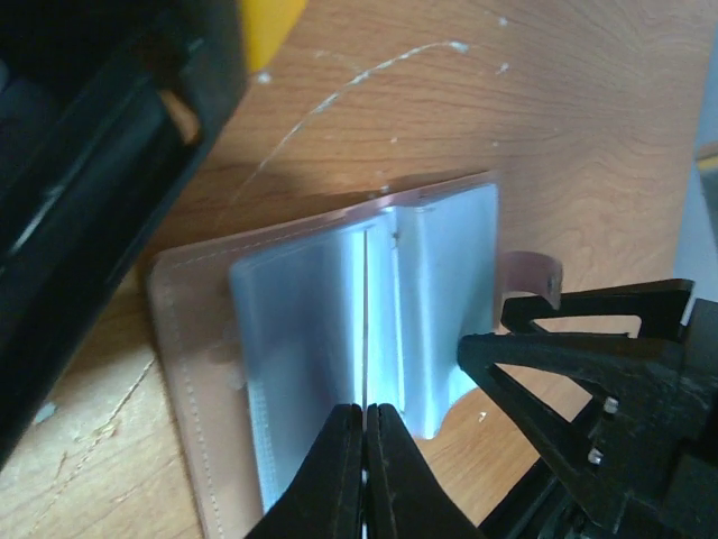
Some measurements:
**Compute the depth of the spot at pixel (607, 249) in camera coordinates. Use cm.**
Approximately 33.6 cm.

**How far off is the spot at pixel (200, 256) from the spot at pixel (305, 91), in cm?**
Best guess: 5.4 cm.

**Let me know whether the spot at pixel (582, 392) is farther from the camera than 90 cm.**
No.

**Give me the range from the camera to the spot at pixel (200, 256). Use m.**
About 0.110 m from the camera.

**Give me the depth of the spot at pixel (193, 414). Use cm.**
Looks like 11.6 cm.

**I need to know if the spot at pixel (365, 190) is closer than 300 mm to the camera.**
Yes.

